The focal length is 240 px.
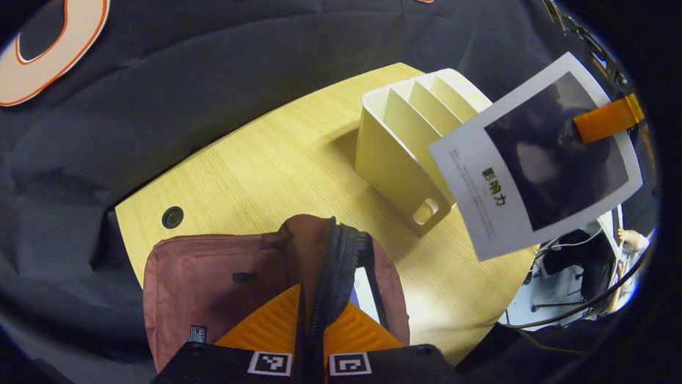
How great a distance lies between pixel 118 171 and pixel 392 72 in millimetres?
931

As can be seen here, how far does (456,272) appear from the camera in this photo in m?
0.405

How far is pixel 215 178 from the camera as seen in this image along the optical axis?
464 mm

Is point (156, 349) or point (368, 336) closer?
point (368, 336)

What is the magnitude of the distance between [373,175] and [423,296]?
11.15 inches

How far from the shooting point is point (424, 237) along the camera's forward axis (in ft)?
1.444

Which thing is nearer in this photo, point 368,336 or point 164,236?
point 368,336

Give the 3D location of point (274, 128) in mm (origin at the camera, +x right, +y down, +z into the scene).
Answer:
(-162, -185, 559)

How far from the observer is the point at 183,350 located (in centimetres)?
5.2

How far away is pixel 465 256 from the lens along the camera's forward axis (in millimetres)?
425

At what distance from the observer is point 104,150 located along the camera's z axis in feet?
0.863

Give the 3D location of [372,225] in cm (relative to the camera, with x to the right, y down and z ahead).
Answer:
(6.2, 7.2, 44.4)

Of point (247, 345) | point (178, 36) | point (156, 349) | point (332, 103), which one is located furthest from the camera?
point (332, 103)

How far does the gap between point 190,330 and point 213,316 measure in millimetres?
46

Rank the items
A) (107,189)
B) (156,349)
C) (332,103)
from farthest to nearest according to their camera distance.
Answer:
(332,103) > (107,189) > (156,349)

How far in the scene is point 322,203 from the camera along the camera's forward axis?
1.503 feet

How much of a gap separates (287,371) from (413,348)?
47 mm

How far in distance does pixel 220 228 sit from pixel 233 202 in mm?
68

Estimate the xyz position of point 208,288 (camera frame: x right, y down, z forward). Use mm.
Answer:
(-190, 165, 280)

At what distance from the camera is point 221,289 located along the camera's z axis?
0.287 m

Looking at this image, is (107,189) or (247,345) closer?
(247,345)

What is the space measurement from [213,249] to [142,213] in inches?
10.61

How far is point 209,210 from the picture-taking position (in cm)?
42.2
